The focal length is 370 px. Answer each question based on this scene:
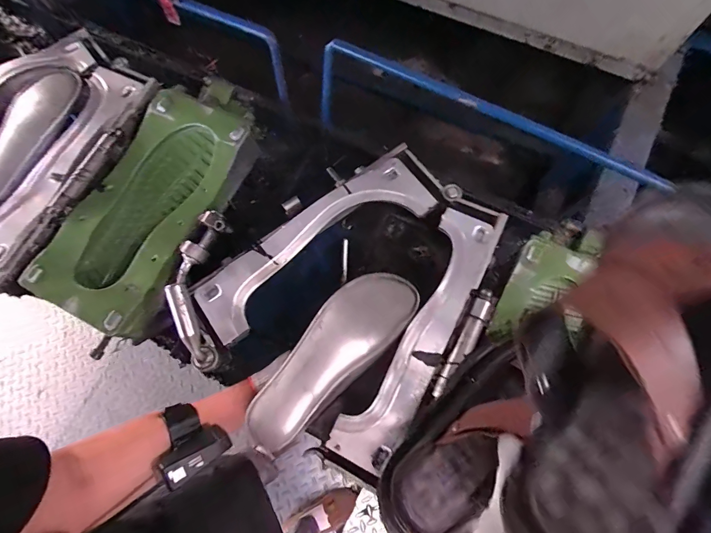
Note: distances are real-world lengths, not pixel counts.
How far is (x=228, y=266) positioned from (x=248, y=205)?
0.679 ft

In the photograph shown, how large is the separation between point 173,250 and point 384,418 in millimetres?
357

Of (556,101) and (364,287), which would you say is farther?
(556,101)

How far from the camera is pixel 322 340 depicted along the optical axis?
1.487ft

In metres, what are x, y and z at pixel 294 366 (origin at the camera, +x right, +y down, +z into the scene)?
(-0.075, 0.124, 0.452)

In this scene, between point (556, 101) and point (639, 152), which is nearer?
point (639, 152)

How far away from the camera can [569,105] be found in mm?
957

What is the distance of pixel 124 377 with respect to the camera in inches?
48.10

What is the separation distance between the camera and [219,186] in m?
0.538

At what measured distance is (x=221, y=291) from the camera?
1.638 ft

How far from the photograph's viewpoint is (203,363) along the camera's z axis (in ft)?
1.569

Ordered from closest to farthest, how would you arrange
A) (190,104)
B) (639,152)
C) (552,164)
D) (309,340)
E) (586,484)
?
(586,484) < (309,340) < (190,104) < (639,152) < (552,164)

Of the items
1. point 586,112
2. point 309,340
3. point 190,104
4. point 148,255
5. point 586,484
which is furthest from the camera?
point 586,112

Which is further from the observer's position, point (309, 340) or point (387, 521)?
point (309, 340)

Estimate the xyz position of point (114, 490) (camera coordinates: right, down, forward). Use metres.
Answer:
(-0.239, 0.222, 0.363)

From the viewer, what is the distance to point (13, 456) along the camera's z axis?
297 mm

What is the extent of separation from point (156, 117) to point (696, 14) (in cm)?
102.8

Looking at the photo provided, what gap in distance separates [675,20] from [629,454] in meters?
0.935

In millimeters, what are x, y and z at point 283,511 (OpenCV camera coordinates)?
(-212, 730, 1086)

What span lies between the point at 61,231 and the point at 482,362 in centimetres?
60.0

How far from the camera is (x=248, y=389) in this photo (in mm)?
485

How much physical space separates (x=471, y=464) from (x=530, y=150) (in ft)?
4.036

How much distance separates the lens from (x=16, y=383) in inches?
47.05
